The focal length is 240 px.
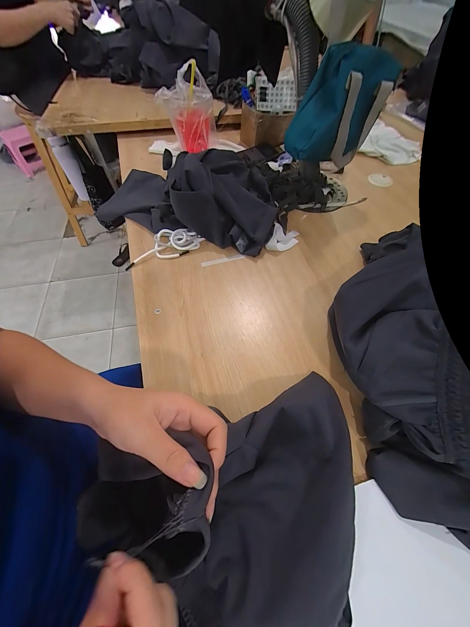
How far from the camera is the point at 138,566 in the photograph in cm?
15.3

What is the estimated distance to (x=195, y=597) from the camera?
0.234m

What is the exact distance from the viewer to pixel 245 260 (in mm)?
516

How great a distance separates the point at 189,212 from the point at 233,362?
0.330m

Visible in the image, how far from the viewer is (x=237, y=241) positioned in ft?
1.663

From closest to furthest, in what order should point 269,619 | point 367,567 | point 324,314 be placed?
point 269,619 → point 367,567 → point 324,314

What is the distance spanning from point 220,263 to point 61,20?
1144mm

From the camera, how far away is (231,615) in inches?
8.06

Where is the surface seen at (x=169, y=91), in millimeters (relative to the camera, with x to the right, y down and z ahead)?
(-175, -590, 639)

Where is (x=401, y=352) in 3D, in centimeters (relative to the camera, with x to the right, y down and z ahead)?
(20.7, 4.8, 29.7)

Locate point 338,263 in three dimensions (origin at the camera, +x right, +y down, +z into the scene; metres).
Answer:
(0.221, -0.106, 0.510)

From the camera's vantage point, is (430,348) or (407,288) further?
(407,288)

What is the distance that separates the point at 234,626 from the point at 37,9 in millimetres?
1572

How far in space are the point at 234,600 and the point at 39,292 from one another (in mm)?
1796

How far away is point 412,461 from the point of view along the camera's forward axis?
29.3cm

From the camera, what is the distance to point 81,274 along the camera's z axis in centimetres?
151.7

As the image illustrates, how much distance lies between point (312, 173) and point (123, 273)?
1239 mm

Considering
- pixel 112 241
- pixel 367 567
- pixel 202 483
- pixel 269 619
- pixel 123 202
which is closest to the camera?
pixel 202 483

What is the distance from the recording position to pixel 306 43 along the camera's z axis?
0.474 metres

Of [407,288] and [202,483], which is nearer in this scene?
[202,483]

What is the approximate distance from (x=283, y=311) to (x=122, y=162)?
3.271ft

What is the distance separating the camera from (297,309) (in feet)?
1.492
